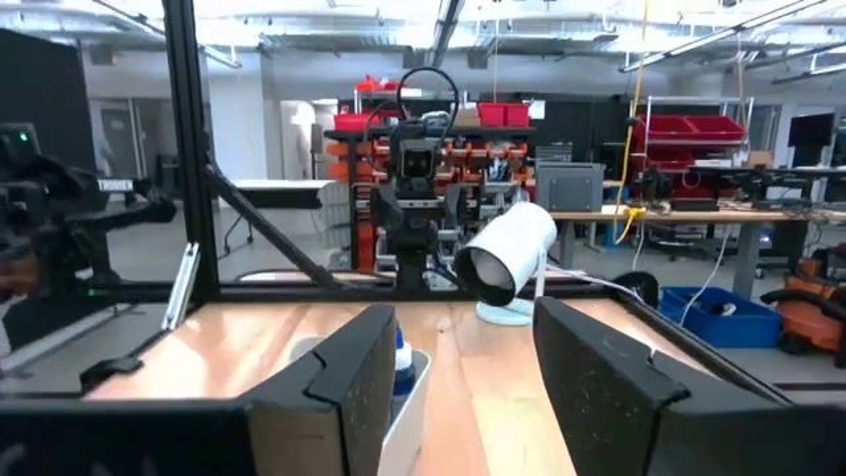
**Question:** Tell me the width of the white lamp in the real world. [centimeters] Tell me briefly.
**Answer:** About 12.4 cm across.

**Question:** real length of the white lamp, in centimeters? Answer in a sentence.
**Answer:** That's around 18.1 cm.

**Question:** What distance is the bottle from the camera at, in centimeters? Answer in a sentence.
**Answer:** The depth is 33.9 cm.

